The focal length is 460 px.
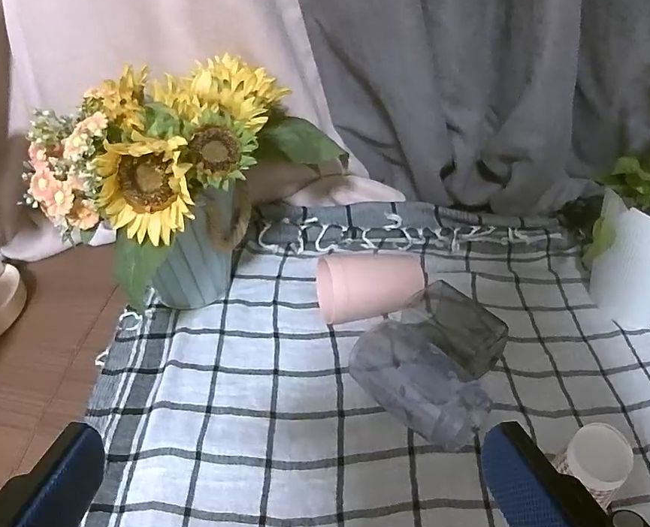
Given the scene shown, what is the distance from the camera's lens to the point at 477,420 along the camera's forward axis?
358 millimetres

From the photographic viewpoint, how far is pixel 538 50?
0.446 meters

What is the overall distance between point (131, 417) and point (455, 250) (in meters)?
0.456

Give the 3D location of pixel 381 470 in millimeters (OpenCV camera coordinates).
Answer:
(49, 172, 356)

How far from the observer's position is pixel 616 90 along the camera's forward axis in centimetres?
49.5

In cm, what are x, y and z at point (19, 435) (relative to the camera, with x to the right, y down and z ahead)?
(-31.0, 17.2, 37.2)

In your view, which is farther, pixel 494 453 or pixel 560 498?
pixel 494 453

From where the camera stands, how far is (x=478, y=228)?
2.057ft

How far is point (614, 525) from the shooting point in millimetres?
62

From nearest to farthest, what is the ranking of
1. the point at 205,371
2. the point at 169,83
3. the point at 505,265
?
the point at 169,83, the point at 205,371, the point at 505,265

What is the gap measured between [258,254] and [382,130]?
245mm

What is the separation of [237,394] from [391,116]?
386 mm

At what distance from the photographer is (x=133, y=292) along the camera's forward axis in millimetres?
404

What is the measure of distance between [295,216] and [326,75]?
20.3cm

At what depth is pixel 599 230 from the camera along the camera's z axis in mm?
451

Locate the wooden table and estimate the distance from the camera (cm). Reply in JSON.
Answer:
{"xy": [50, 326], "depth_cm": 51.2}

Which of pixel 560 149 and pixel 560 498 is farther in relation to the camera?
pixel 560 149

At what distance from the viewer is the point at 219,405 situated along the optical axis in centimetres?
41.2
